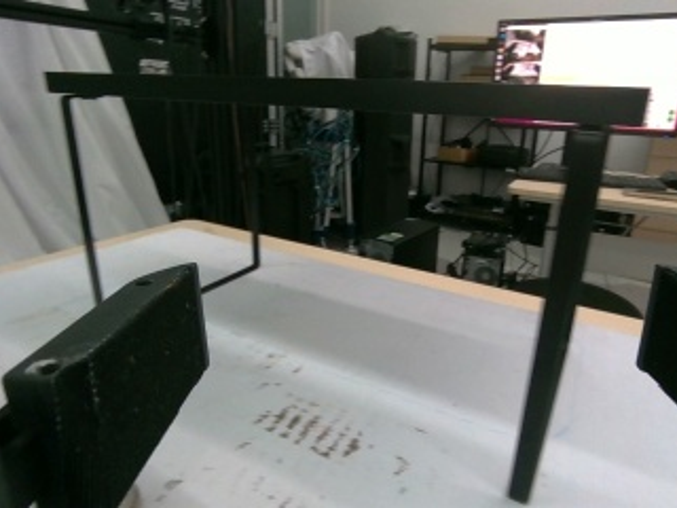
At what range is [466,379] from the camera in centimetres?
35.4

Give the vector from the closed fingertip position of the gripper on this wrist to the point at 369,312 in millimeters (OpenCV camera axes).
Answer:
(13, 53, 354)

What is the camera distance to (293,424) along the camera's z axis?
0.31 metres

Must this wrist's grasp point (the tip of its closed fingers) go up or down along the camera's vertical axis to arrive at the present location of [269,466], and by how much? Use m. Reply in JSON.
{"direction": "down", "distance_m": 0.120}

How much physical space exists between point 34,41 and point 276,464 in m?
1.90

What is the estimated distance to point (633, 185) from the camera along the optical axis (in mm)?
1276

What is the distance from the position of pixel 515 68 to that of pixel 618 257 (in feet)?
2.53

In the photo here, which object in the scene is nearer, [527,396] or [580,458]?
[527,396]

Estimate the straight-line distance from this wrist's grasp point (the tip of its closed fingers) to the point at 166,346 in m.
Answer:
0.06

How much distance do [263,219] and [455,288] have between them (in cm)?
162.6

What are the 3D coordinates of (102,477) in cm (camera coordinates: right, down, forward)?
(-3.2, 3.0, 6.5)

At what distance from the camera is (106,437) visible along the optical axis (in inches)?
2.57

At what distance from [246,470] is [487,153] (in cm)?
302.1

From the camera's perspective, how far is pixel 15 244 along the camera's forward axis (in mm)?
1657

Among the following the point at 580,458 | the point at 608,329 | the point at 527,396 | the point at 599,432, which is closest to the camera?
the point at 527,396

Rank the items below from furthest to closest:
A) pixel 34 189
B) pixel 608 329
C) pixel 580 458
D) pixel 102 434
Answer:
pixel 34 189 > pixel 608 329 > pixel 580 458 > pixel 102 434

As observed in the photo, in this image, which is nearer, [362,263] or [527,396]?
[527,396]

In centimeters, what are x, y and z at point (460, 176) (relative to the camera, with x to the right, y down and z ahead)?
(91.9, -58.1, 339.1)

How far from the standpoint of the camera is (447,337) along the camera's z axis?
41.8cm

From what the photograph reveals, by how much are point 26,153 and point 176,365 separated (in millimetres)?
1950

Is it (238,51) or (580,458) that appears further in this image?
(238,51)

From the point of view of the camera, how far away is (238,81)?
267mm

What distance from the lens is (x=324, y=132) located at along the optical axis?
2.48 m

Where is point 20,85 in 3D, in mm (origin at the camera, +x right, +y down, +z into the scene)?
(-1077, -573, 1652)

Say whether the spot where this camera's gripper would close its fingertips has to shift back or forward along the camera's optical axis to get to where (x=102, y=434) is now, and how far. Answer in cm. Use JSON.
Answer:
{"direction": "back", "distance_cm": 4.7}

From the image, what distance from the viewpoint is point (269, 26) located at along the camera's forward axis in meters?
2.64

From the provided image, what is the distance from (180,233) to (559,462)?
0.59 metres
